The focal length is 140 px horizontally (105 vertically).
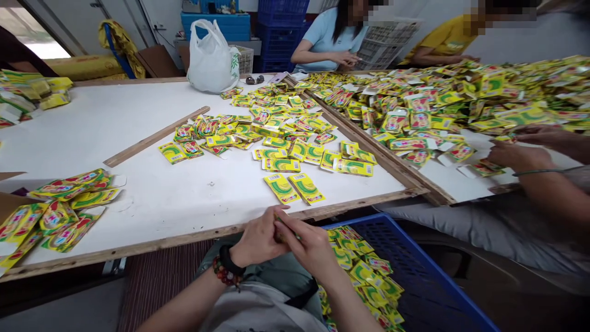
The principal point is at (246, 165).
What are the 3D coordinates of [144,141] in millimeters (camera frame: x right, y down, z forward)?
(-363, -115, 514)

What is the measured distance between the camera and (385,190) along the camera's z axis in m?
0.432

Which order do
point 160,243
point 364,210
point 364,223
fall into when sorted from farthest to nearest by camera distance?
point 364,210 → point 364,223 → point 160,243

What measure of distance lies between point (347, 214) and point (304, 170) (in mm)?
687

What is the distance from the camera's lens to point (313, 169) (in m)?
0.470

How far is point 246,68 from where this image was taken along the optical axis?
5.859 ft

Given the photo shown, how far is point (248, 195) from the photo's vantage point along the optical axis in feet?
1.317

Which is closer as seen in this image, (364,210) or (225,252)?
(225,252)

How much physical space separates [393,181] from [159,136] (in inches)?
32.79

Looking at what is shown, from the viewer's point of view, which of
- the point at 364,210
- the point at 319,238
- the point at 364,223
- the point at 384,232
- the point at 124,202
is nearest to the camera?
the point at 319,238

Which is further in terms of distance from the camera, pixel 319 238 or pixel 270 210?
pixel 270 210

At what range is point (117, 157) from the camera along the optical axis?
0.466 m

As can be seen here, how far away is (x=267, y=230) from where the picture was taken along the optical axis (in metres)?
0.255

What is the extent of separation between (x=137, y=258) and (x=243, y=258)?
94.8 cm

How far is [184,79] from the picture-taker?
36.24 inches

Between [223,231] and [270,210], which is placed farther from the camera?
[223,231]

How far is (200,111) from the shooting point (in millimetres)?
670

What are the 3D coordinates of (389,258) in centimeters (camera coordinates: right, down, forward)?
(66.1, 56.1, 66.0)

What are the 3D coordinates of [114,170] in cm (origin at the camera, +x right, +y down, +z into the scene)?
(-41.5, 1.9, 45.5)

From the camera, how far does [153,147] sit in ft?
1.687

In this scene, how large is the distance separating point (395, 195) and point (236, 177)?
0.452m

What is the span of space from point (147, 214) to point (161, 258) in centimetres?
72.1

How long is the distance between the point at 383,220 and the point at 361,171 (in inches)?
17.00
